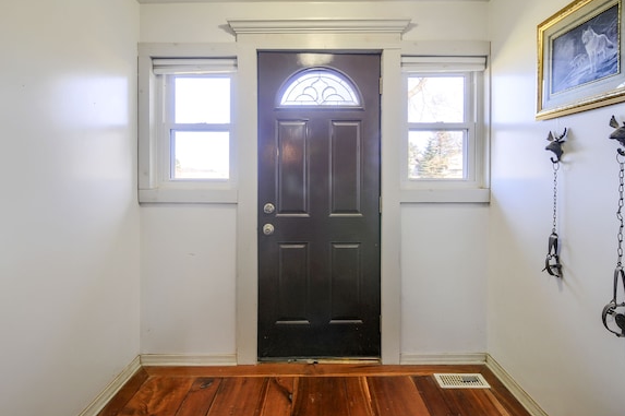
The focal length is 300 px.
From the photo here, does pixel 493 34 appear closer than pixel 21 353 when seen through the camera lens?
No

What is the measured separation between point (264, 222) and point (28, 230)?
3.69 ft

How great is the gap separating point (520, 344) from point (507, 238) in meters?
0.59

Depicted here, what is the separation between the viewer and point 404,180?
2.03 metres

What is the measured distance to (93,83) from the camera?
1547 millimetres

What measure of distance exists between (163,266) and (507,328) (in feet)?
7.17

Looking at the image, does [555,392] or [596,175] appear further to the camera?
[555,392]

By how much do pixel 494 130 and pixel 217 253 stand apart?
1964 mm

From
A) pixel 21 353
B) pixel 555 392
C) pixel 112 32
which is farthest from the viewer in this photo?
pixel 112 32

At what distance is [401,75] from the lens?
1998mm

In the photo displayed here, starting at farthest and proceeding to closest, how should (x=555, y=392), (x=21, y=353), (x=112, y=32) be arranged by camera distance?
(x=112, y=32) → (x=555, y=392) → (x=21, y=353)

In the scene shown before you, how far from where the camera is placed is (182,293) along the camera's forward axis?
2.00 m

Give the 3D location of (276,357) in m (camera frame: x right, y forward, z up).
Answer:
(-0.23, 1.99, -0.98)

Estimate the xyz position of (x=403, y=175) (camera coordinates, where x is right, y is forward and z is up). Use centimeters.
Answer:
(62, 203, 22)

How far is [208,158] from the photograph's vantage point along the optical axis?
2056 mm

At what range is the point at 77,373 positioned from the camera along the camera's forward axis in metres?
1.47

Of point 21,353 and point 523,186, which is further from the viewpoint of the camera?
point 523,186

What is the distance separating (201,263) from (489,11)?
2.50 metres

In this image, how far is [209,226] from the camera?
1.99m

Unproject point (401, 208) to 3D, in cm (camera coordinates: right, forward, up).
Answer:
(59, 198, 0)

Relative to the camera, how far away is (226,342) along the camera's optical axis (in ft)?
6.55

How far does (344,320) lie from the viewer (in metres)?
2.00

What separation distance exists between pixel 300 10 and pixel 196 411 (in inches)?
95.2
